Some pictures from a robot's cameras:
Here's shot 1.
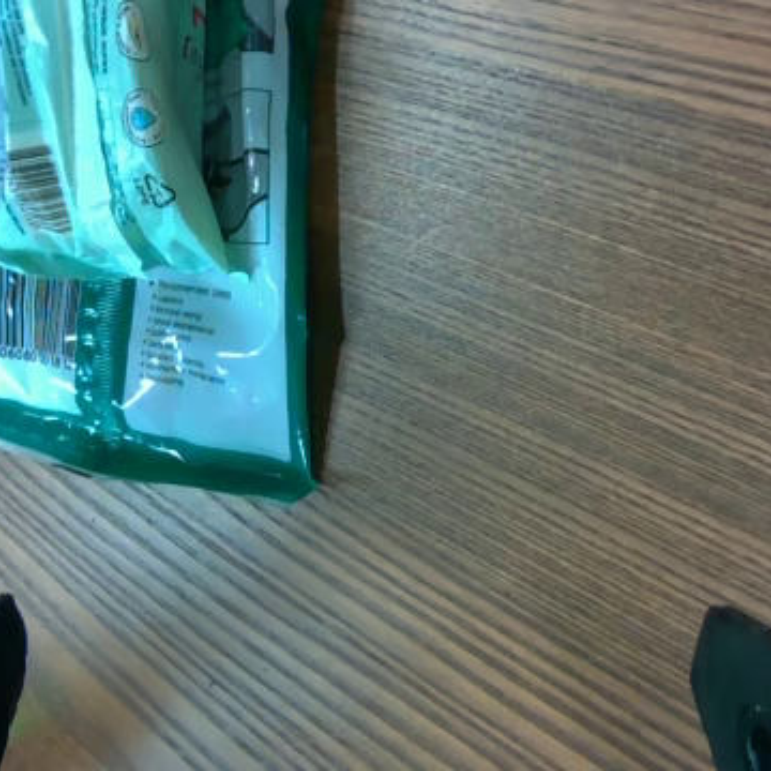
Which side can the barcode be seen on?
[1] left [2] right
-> 1
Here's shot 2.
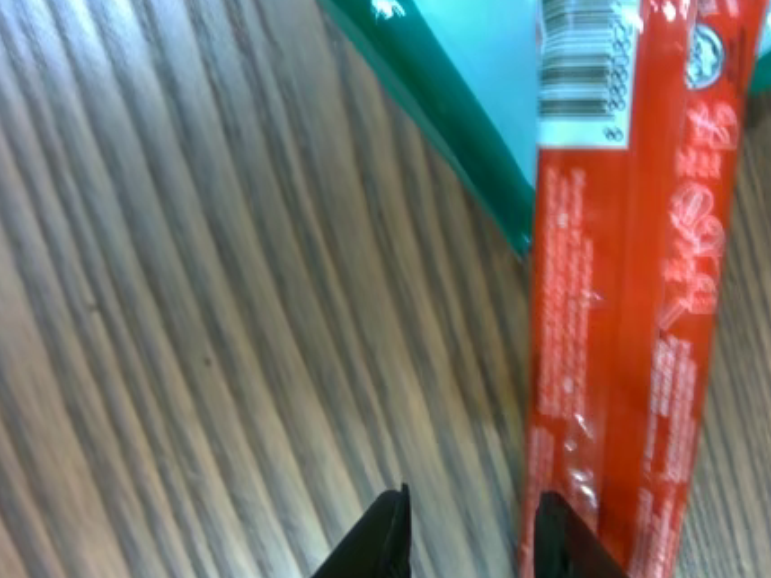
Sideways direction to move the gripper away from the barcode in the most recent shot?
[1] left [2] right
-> 1
